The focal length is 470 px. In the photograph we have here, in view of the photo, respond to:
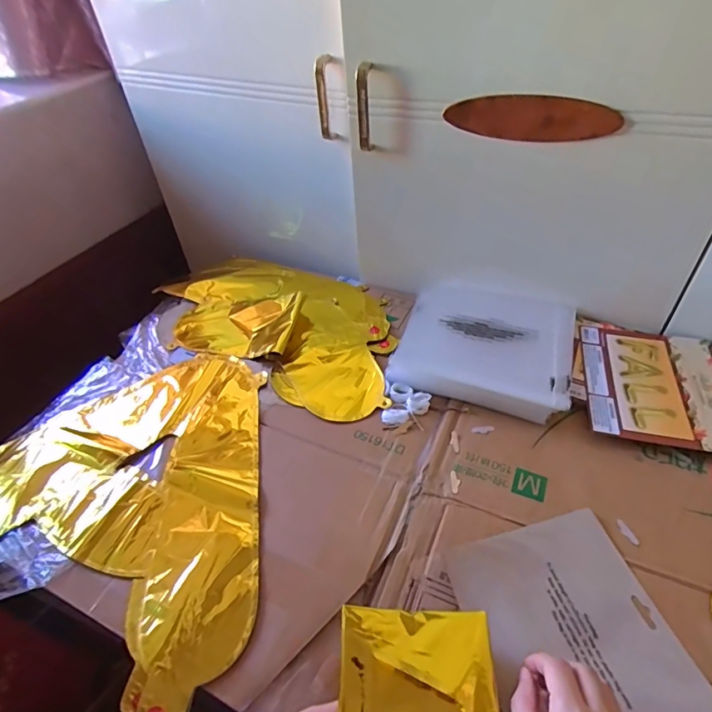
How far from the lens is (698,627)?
39.8cm

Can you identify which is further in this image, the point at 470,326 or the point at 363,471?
the point at 470,326

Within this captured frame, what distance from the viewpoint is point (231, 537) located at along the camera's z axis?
18.83 inches

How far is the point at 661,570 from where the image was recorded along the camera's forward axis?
43.2 cm

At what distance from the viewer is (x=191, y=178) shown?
1011mm

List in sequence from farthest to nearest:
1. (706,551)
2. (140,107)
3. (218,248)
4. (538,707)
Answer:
(218,248) > (140,107) > (706,551) > (538,707)

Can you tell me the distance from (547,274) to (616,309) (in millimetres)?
107

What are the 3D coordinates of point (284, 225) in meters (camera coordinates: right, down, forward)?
(-0.149, -0.269, 0.961)

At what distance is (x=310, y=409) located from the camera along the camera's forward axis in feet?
1.937

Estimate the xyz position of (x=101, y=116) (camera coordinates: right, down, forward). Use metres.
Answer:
(-0.535, -0.505, 0.980)

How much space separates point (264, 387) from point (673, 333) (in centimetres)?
56.3

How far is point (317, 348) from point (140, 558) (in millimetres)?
333

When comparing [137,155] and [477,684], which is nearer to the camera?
[477,684]

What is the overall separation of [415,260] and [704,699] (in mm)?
577

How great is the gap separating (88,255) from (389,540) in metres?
0.873

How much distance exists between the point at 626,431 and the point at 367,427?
0.973 ft

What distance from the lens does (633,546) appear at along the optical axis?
1.469 feet

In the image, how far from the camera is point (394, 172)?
2.157ft

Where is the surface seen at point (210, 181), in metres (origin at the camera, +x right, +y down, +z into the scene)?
(-0.320, -0.382, 1.021)

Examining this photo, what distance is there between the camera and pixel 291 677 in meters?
0.394

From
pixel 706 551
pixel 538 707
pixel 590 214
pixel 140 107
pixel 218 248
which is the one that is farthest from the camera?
pixel 218 248

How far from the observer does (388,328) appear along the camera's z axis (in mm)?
693

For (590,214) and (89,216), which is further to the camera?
(89,216)
